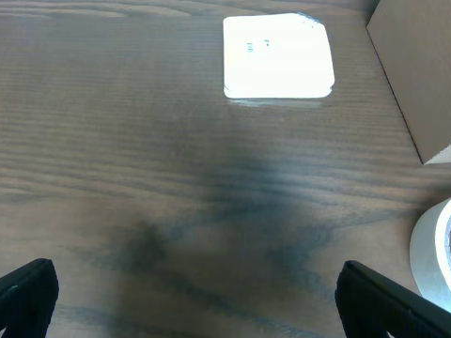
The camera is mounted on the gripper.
Along the hand's own axes, what displacement gets it to the white tape roll near (443, 291)? Give it in cm. No need to be exact. Positive means right and down and forward.
12, 5, 4
What lateral correction lines the TCP up with the box near (430, 34)? Give it in cm. No need to be exact. Count right as positive.
15
How far vertically does the box near (430, 34) sit from the gripper's forward line, in the gripper's own frame? Give it in cm. No need to be exact. Positive means down.
-7
The box near (430, 34): how far in front of the fingers, along the direction the hand points? Give it in cm. No need to be exact.
13
